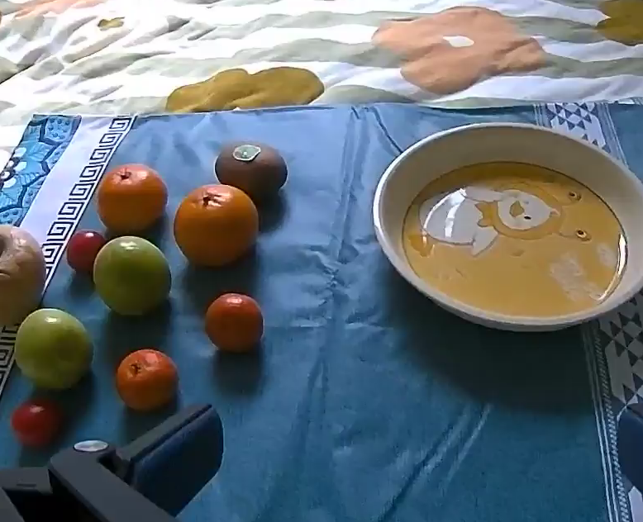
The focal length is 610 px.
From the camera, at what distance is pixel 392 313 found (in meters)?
0.398

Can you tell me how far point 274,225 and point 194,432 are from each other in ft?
1.178

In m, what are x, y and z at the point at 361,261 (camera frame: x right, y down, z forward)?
(0.028, 0.000, 0.431)

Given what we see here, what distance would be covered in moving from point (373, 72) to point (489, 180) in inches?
21.64

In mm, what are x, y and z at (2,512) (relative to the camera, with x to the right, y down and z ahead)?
(-44, 33, 70)

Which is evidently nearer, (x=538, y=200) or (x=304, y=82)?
(x=538, y=200)

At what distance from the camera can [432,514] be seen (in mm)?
304

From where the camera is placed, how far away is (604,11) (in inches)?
41.49

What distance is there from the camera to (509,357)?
0.366 m

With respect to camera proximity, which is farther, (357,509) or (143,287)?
(143,287)

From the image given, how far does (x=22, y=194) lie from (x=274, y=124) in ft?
0.827

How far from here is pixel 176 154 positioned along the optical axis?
54.9 centimetres

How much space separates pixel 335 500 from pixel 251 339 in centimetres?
11.5

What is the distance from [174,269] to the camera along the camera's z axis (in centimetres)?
45.2

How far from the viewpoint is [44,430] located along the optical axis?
0.351 meters

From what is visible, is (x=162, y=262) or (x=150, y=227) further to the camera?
(x=150, y=227)

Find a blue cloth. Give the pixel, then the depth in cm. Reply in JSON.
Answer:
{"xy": [407, 417], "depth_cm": 34.8}

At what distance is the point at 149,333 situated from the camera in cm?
41.4
